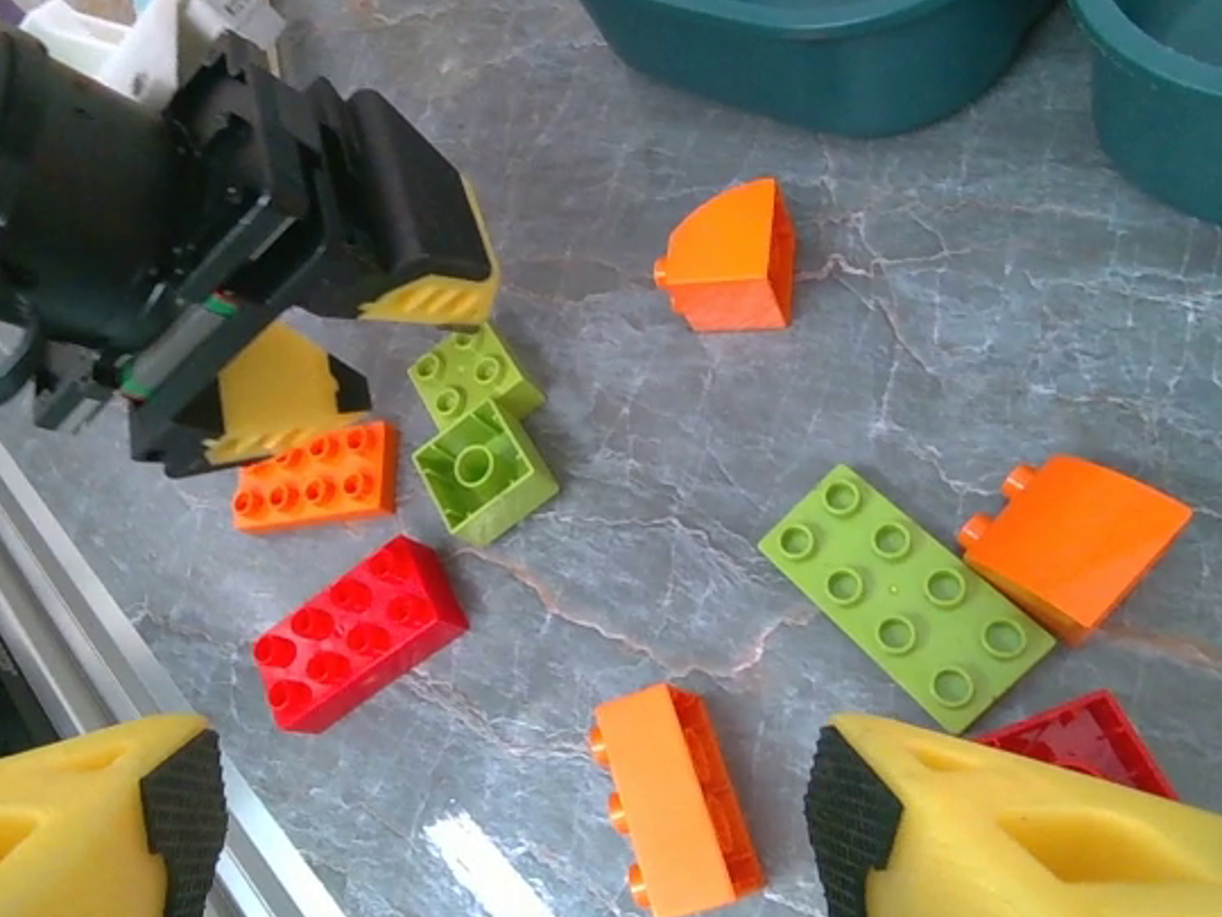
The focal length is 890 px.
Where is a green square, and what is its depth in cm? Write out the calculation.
Location: (906, 601)
Edges: (859, 643), (947, 552)
Apparent size = sqrt((947 - 859)**2 + (643 - 552)**2) = 127 px
Physical size ~ 3.0 cm
Depth = focal length * physical size / apparent size = 890 * 3.0 / 127 = 21.0 cm
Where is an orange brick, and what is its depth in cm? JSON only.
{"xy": [338, 476], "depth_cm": 30.6}
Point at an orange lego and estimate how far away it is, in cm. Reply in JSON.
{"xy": [675, 804], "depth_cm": 19.8}
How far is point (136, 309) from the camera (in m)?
0.190
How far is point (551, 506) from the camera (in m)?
0.275
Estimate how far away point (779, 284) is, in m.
0.248
